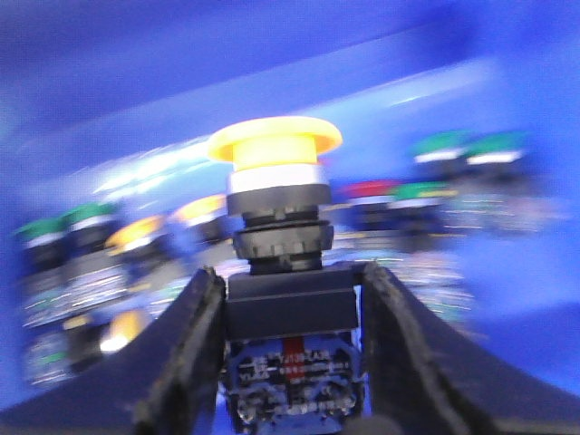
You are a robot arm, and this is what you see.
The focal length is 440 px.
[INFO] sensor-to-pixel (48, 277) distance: 33 cm.
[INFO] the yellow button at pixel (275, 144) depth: 10 cm.
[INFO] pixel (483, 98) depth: 38 cm.
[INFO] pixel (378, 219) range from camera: 33 cm.
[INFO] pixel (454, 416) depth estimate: 6 cm.
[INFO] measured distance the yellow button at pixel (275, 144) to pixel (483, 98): 33 cm.
